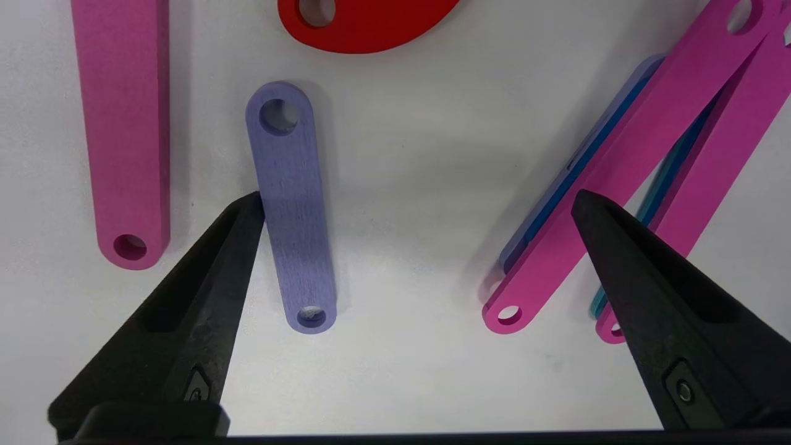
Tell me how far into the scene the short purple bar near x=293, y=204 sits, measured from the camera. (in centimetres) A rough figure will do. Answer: Roughly 12 centimetres
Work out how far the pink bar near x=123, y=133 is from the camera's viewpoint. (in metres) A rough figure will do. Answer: Roughly 0.10 metres
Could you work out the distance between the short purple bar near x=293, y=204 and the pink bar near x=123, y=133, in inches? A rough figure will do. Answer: Roughly 2 inches
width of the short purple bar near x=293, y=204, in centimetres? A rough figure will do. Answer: Roughly 2 centimetres
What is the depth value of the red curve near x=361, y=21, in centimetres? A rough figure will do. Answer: Roughly 10 centimetres
